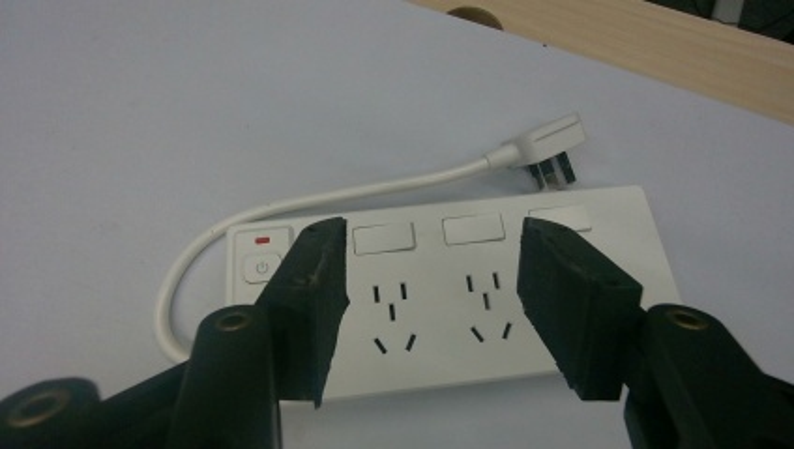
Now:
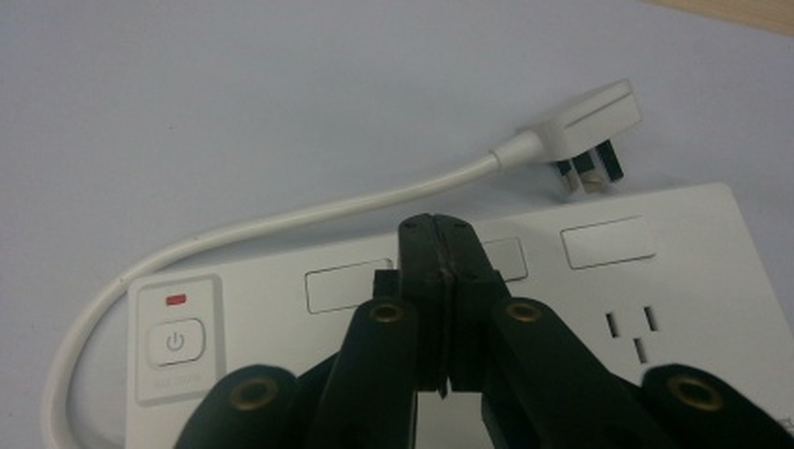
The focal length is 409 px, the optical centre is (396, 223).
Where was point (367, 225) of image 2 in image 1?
[393, 204]
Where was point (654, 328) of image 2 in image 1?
hidden
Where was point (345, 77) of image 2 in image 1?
[380, 99]
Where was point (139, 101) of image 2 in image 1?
[224, 105]
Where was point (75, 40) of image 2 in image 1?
[176, 57]
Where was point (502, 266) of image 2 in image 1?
[487, 231]
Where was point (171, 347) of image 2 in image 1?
[259, 271]
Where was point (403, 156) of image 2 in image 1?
[420, 157]
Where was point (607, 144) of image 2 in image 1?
[564, 155]
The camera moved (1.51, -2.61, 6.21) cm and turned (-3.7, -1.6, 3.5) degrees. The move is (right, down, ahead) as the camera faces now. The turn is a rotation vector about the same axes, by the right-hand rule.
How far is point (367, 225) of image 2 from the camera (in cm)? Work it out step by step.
Match in image 1: (393, 204)
Lens distortion: small
Without the rotation = (393, 204) rotated by (3.7, 1.6, -3.5) degrees = (402, 177)
Shift in y = 177 - 225 = -48 px
Pixels from centre = 177 - 223 = -46 px
Depth = (focal length * move down - pixels from centre * move ahead) / shift = (409 * (-2.61) - (-46) * 6.21) / (-48) = (-1067.49 - (-285.66)) / (-48) = -781.83 / (-48) = 16.3 cm
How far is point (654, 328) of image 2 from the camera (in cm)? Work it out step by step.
Match in image 1: hidden, so can't triangulate
Depth ≈ 12.7 cm
